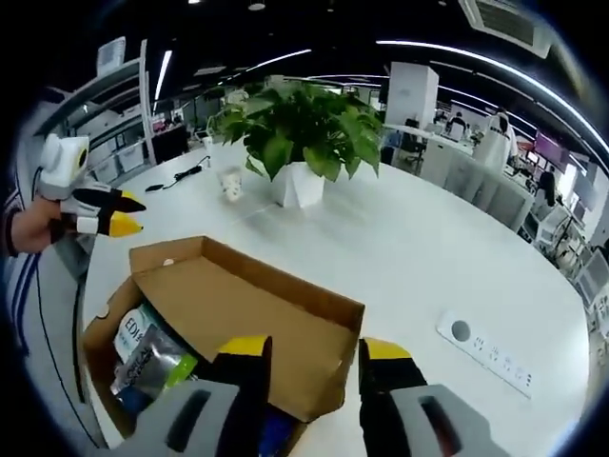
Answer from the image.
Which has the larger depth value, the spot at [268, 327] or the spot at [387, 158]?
That would be the spot at [387, 158].
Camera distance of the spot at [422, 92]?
Maybe 339.1 cm.
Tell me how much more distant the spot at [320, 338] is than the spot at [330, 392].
7.6 cm behind.
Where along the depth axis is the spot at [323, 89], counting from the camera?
Maybe 29.7 cm.
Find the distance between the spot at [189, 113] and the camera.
411.4 cm from the camera.
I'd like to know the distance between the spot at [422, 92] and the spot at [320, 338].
Estimated: 575.4 cm.
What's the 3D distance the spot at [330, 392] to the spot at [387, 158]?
It's about 415.1 cm.
